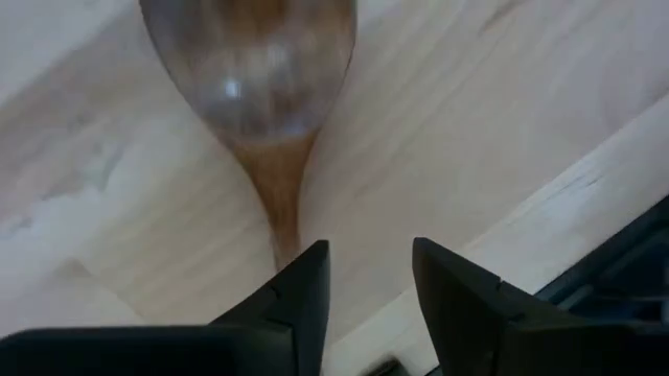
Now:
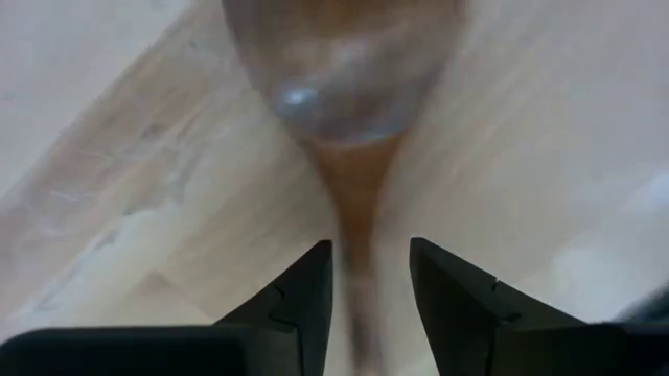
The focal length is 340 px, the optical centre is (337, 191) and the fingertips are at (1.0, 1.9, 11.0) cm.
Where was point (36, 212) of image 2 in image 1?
out of view
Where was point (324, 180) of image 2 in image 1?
[247, 174]
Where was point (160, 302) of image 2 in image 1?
[76, 289]
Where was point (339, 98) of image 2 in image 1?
[256, 102]
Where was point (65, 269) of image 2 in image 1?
out of view
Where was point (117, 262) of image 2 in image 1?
[31, 247]
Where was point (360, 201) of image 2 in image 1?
[281, 193]
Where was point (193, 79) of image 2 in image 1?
[121, 77]
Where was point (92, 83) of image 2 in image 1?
[16, 72]
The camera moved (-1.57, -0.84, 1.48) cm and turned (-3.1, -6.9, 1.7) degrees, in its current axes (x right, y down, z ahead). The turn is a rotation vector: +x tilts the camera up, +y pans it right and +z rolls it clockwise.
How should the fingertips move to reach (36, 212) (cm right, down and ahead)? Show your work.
Same point in image 1: out of view, so can't triangulate
Depth by eye ≈ 11.1 cm
Right of the camera ≈ -10.0 cm
Down from the camera ≈ 0.7 cm
Offset = (right, down, depth) - fingertips = (-10.0, 0.7, 11.1) - (1.0, 1.9, 11.0) = (-11.0, -1.2, 0.1) cm
If I closed now, would that point be between the fingertips? no
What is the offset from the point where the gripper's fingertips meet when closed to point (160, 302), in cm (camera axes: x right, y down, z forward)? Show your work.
Same point in image 1: (76, 289)
Lens distortion: small
With the camera's turn undone = (76, 289) rotated by (3.1, 6.9, -1.7) degrees = (141, 269)
Parallax in y = 269 - 302 = -33 px
Pixels from centre = 269 - 191 = 78 px
Depth = (focal length × move down - pixels from centre × move ahead) / parallax = (340 × (-0.84) - 78 × 1.48) / (-33) = (-285.6 - 115.44) / (-33) = -401.04 / (-33) = 12.2 cm
Right of the camera = (x - centre x) × depth / focal length = (160 - 337) × 12.2 / 340 = -6.4 cm
Down from the camera = (y - centre y) × depth / focal length = (302 - 191) × 12.2 / 340 = 4.0 cm
Offset = (right, down, depth) - fingertips = (-6.4, 4.0, 12.2) - (1.0, 1.9, 11.0) = (-7.4, 2.1, 1.2) cm
If I closed now, would that point be between the fingertips? no
